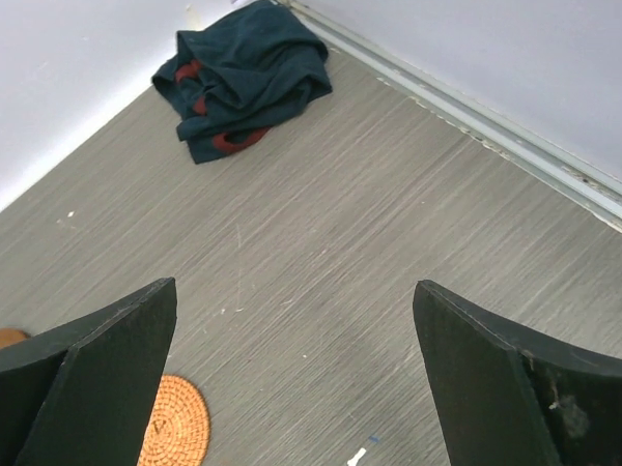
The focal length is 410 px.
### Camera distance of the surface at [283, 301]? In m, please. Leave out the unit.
0.381

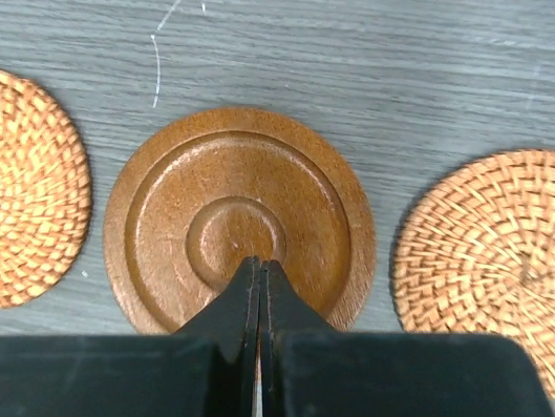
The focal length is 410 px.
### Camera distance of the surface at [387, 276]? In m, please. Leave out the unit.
0.168

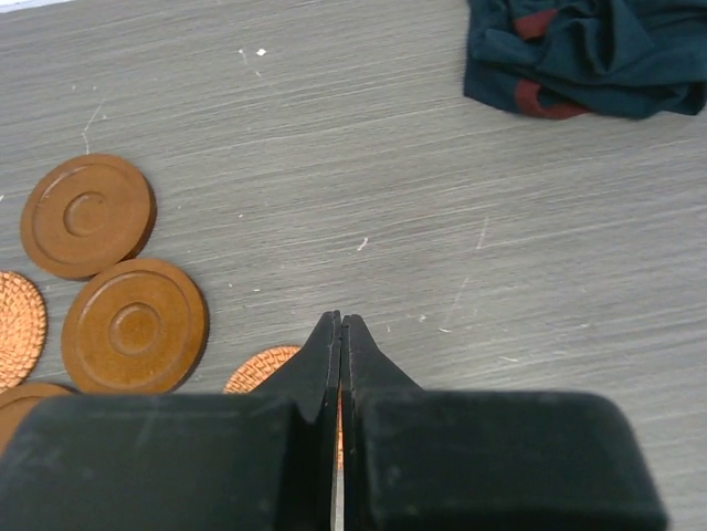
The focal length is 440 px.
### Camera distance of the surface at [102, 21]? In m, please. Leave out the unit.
0.420

